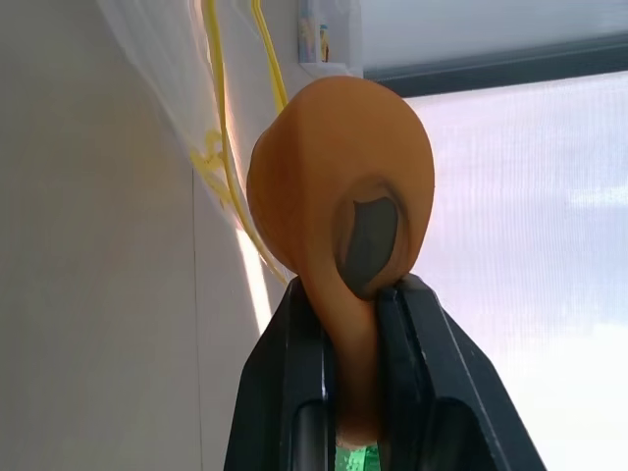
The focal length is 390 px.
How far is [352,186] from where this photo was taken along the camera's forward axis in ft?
0.217

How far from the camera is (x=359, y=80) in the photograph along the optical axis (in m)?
0.069

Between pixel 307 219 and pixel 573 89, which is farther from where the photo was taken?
pixel 573 89

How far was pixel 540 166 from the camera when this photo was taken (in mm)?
743

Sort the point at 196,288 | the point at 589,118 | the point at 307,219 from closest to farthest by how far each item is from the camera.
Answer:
the point at 307,219 → the point at 196,288 → the point at 589,118

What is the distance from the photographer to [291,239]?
2.62 inches

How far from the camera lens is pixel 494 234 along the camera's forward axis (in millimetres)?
770

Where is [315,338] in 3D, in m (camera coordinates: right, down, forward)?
(0.001, 0.016, 0.064)

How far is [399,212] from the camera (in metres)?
0.073

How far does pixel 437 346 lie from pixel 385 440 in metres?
0.018

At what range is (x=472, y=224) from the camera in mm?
783

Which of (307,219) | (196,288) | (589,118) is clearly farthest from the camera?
(589,118)

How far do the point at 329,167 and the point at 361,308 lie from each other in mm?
25

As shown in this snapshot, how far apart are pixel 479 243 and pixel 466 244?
0.080ft

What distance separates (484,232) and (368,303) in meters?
0.782

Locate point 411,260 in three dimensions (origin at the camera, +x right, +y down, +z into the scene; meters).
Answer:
(0.020, 0.004, 0.077)

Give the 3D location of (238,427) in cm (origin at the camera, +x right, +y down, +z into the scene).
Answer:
(-1.1, 2.8, 5.7)

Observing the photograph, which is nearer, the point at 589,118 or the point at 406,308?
the point at 406,308

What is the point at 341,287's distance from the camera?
0.066m

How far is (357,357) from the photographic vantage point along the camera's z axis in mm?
65

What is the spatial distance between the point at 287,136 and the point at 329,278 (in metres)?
0.025

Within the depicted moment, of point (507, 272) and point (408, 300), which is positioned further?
point (507, 272)

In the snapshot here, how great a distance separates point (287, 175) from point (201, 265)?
0.212 m
